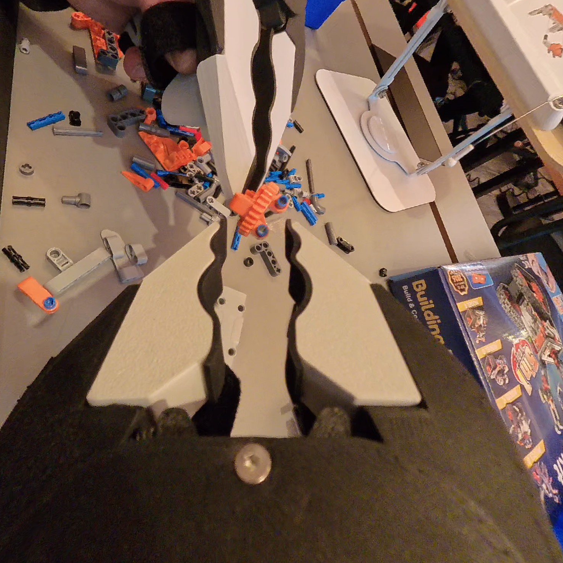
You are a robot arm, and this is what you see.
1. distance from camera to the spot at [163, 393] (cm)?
About 6.4 centimeters from the camera.
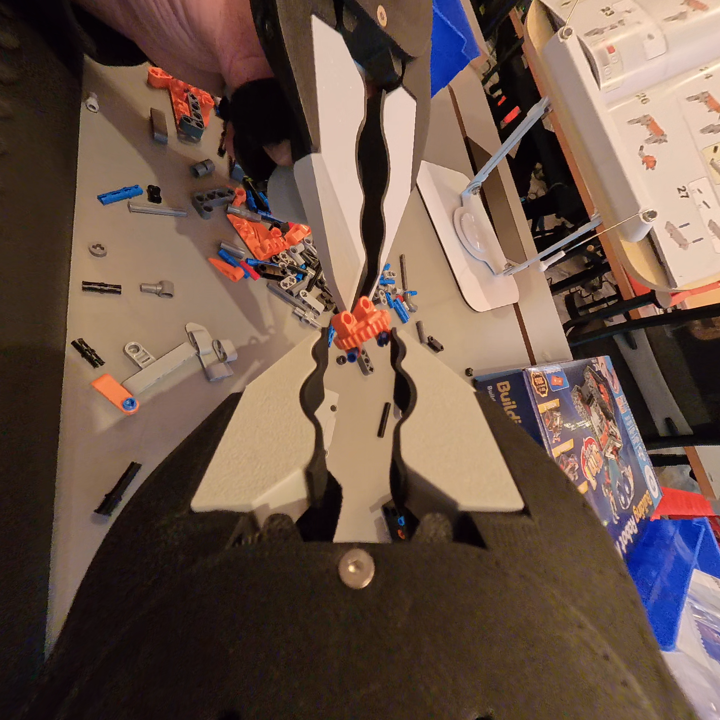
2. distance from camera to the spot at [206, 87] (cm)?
About 16.6 centimeters from the camera.
